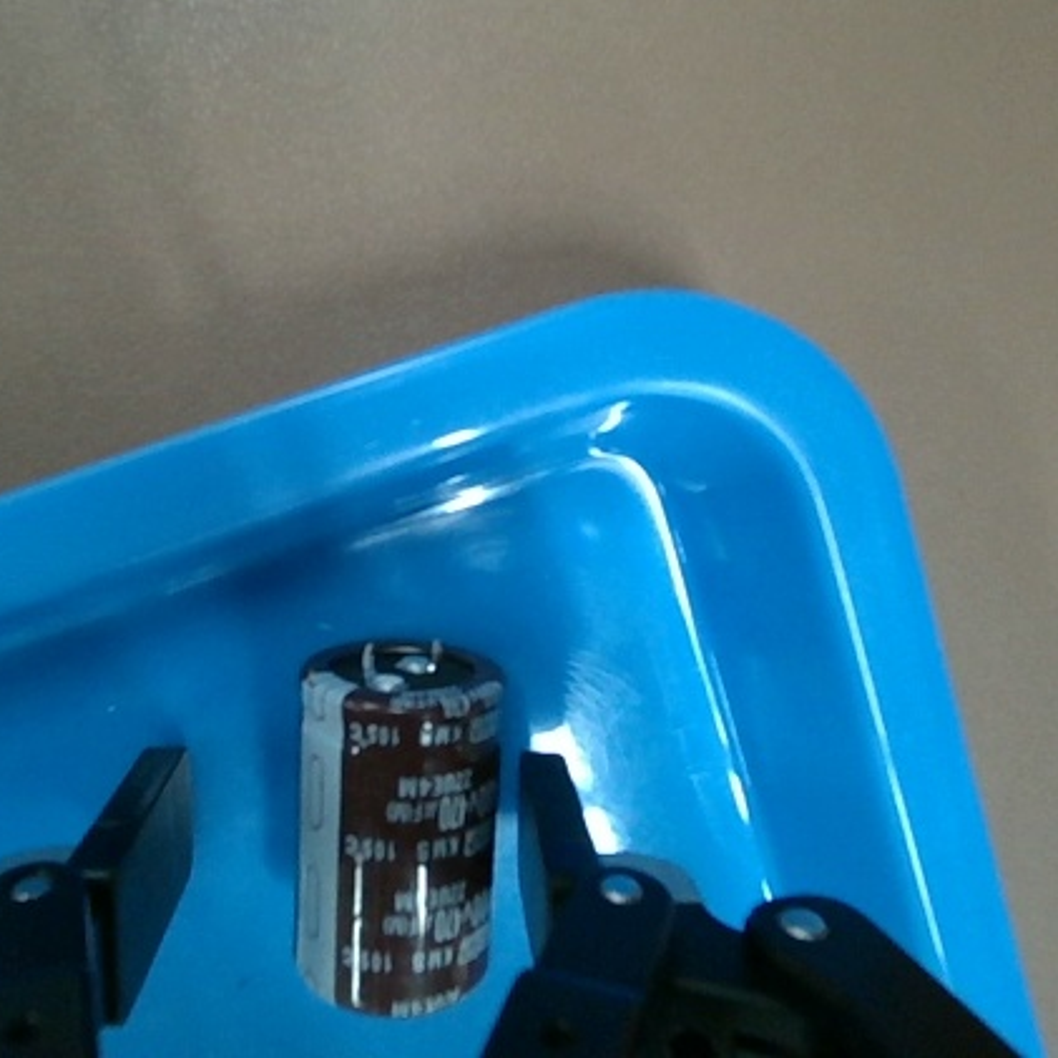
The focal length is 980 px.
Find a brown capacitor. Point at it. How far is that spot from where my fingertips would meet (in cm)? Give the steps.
Where the fingertips would meet: at (351, 833), depth ~ 16.4 cm
Brown capacitor: at (408, 823), depth ~ 13.1 cm
Forward = object depth - fingertip depth = 13.1 - 16.4 = -3.3 cm
Right of the fingertips ~ 1.0 cm
Down from the fingertips ~ -1.4 cm
Distance = sqrt(forward**2 + right**2 + down**2) = sqrt((-3.3)**2 + 1.0**2 + (-1.4)**2) = 3.7 cm
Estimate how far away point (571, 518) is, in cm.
15.7
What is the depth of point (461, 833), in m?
0.134
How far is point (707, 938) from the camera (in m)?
0.113
